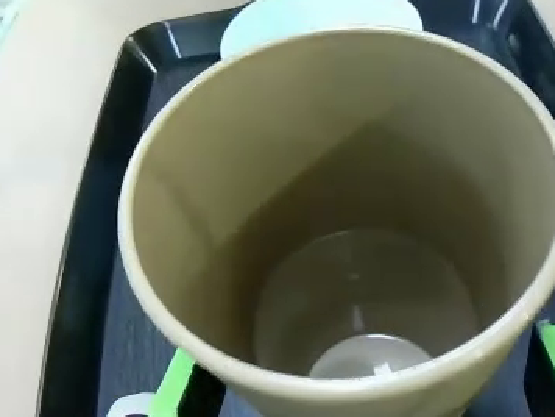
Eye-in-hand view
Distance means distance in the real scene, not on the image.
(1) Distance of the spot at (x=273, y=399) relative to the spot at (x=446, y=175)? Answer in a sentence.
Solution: Between the spot at (x=446, y=175) and the spot at (x=273, y=399), the distance is 8 cm.
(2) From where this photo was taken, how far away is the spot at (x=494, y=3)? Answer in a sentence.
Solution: In camera coordinates, the spot at (x=494, y=3) has a depth of 36 cm.
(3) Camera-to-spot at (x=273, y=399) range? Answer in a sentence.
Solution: The distance from the camera to the spot at (x=273, y=399) is 8 cm.
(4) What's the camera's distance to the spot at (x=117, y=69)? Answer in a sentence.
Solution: The distance from the camera to the spot at (x=117, y=69) is 36 cm.
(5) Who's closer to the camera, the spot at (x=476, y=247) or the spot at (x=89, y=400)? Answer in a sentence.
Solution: Of the spot at (x=476, y=247) and the spot at (x=89, y=400), the one in front from the camera's view is the spot at (x=476, y=247).
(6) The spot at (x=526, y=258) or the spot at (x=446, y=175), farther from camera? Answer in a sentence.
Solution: Between the spot at (x=526, y=258) and the spot at (x=446, y=175), the more distant from the lens is the spot at (x=446, y=175).
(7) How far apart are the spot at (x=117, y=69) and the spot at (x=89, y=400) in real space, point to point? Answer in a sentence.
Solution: The vector from the spot at (x=117, y=69) to the spot at (x=89, y=400) has a length of 21 cm.
